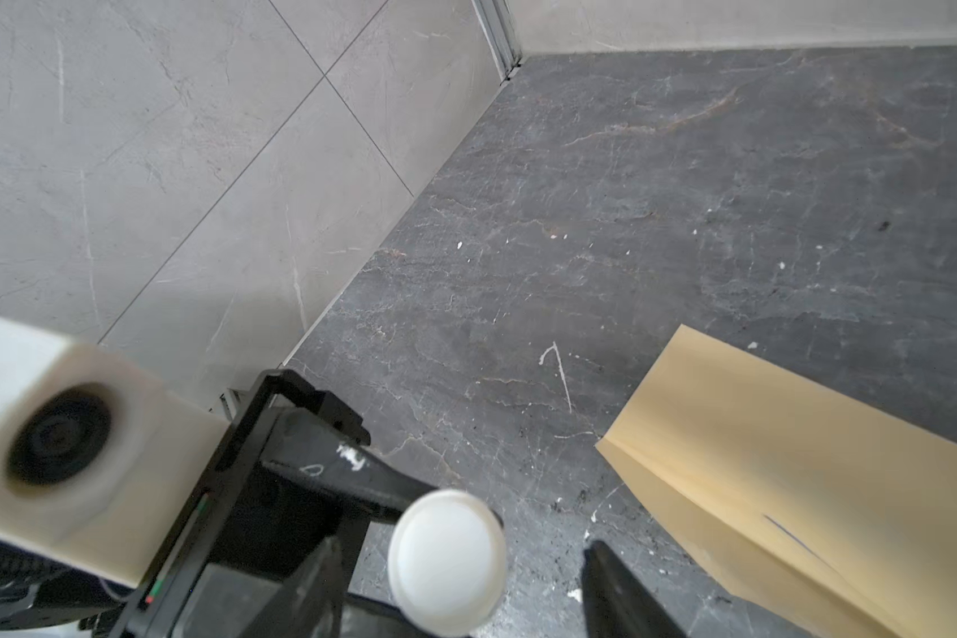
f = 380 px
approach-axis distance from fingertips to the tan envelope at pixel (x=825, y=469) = 11.4 cm
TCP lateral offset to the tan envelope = right 22.9 cm
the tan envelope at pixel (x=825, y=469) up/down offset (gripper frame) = down 8.7 cm
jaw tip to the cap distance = 2.4 cm
